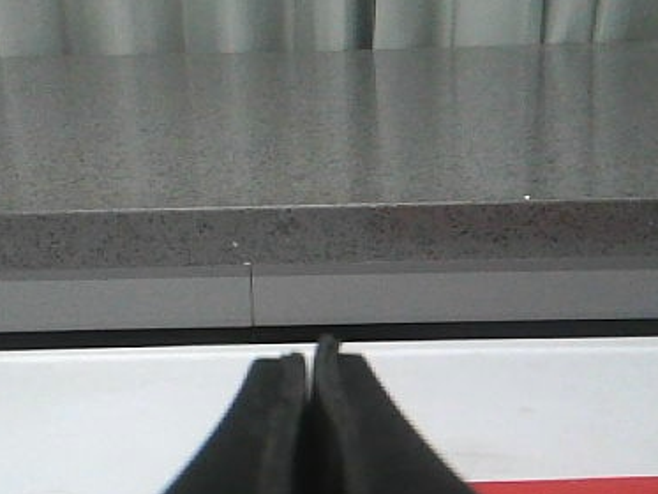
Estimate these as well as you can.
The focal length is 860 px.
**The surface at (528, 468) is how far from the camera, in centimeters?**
45.4 cm

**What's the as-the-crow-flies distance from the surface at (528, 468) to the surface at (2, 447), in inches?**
11.1 in

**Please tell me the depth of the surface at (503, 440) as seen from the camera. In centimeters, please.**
47.6 cm

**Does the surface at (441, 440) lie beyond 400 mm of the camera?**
Yes

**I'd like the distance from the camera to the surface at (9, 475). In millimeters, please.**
454 mm

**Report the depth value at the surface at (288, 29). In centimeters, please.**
105.5 cm

